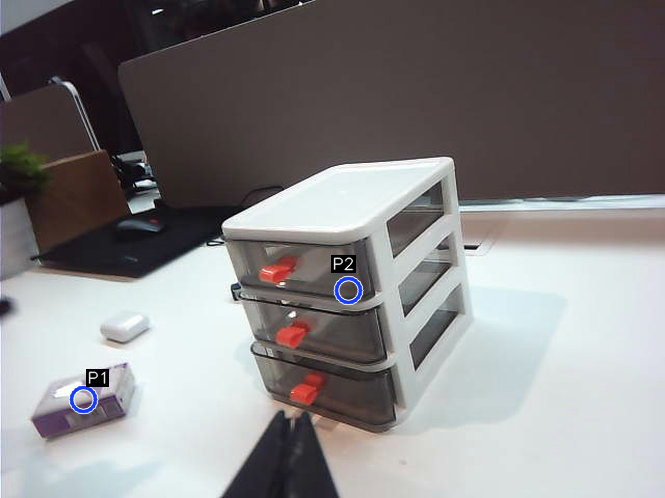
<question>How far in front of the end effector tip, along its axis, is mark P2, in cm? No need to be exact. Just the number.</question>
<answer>19</answer>
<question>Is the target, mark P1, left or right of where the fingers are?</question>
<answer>left</answer>
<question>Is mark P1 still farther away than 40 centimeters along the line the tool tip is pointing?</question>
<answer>Nope</answer>
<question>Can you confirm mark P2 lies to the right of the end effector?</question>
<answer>Yep</answer>
